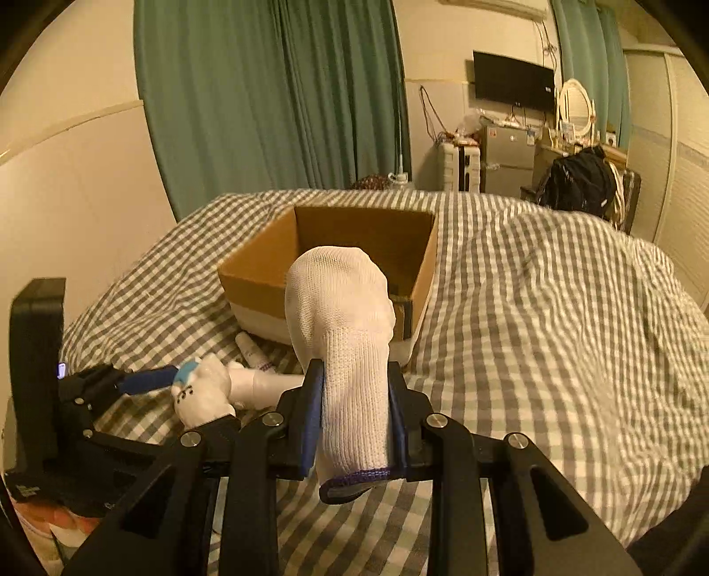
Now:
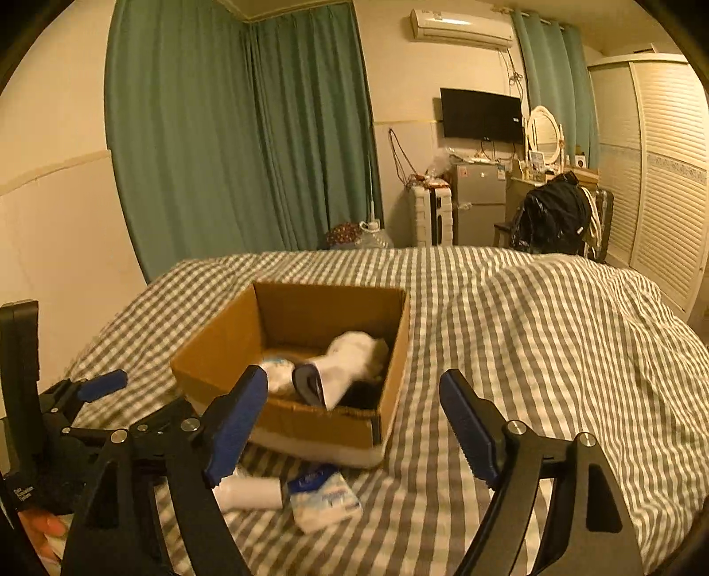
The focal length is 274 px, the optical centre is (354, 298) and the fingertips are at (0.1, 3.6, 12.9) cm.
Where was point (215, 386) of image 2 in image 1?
[262, 283]
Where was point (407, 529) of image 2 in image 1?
[438, 405]
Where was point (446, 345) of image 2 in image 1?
[470, 272]
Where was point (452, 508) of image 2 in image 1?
[478, 388]
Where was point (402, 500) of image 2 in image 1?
[431, 385]
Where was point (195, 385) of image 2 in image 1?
[241, 290]
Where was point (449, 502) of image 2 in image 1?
[475, 383]
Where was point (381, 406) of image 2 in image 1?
[413, 295]
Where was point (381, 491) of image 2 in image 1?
[410, 382]
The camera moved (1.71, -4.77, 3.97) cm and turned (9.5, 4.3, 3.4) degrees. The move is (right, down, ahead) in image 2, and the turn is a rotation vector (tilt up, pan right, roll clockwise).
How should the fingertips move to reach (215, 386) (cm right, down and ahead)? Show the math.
In image 1: (262, 283)
Lens distortion: too large to triangulate
Depth by eye ≈ 21.4 cm
Right of the camera ≈ -12.5 cm
Down from the camera ≈ 7.9 cm
From the fingertips = (right, down, depth) - fingertips = (-12.5, 7.9, 21.4) - (0.1, 3.6, 12.9) = (-12.6, 4.3, 8.5) cm
Between the fingers? no
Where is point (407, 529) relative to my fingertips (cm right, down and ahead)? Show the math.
In image 1: (438, 405)
Lens distortion: too large to triangulate
Depth by eye ≈ 12.9 cm
Right of the camera ≈ 3.5 cm
Down from the camera ≈ 15.1 cm
From the fingertips = (right, down, depth) - fingertips = (3.5, 15.1, 12.9) - (0.1, 3.6, 12.9) = (3.4, 11.5, 0.0) cm
Between the fingers? no
